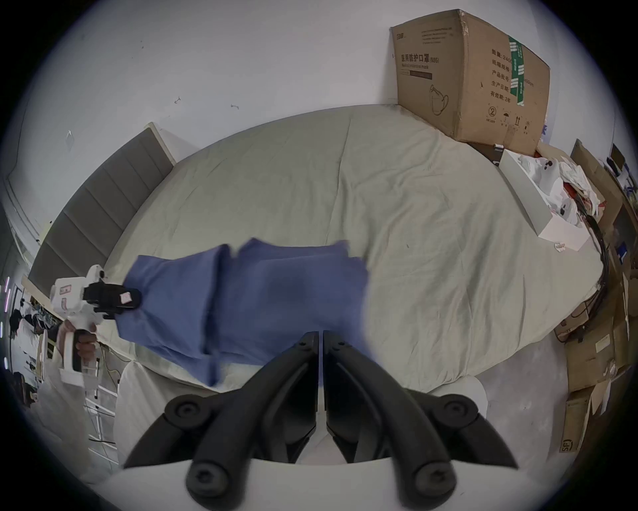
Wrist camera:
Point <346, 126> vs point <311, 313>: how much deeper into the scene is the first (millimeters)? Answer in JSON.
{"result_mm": 404}
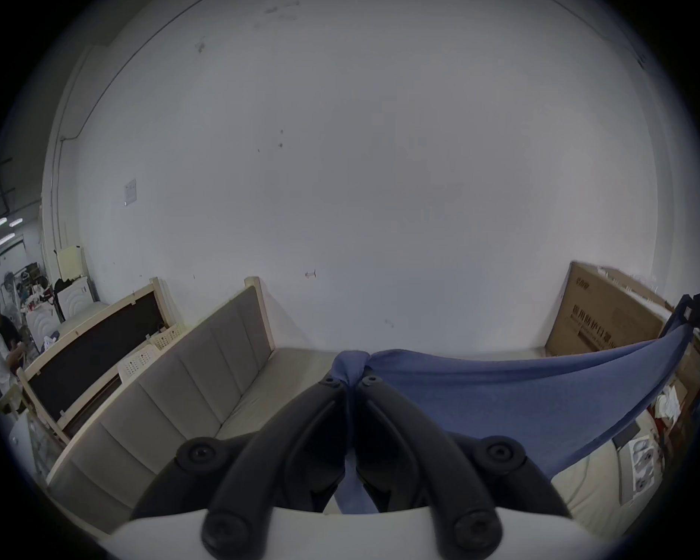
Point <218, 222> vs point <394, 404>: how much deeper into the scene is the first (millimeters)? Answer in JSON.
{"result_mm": 776}
